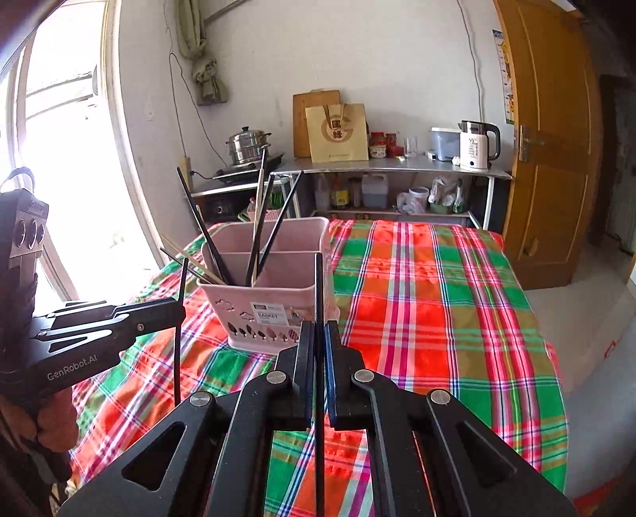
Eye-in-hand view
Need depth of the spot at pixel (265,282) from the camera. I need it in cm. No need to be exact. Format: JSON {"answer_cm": 28}
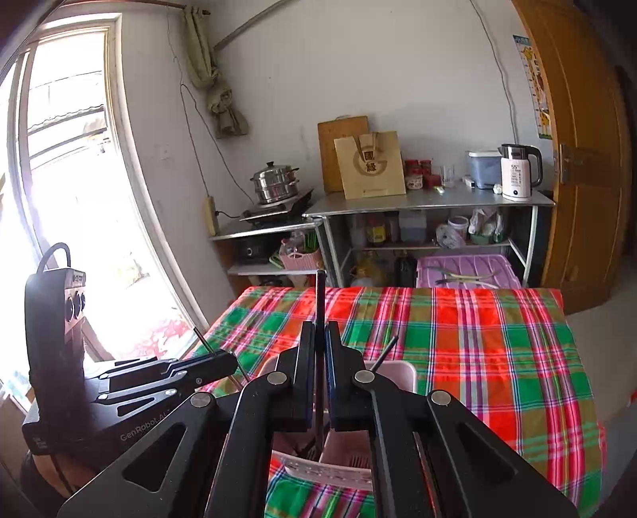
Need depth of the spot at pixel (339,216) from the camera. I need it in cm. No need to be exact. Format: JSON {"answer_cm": 129}
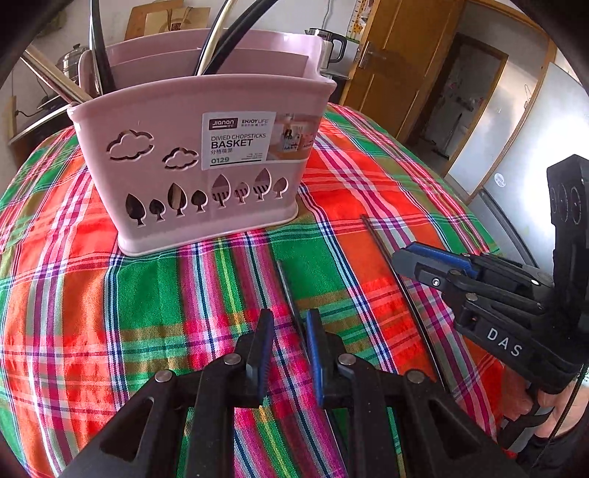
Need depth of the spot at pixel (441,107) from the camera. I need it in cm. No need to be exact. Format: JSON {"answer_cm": 220}
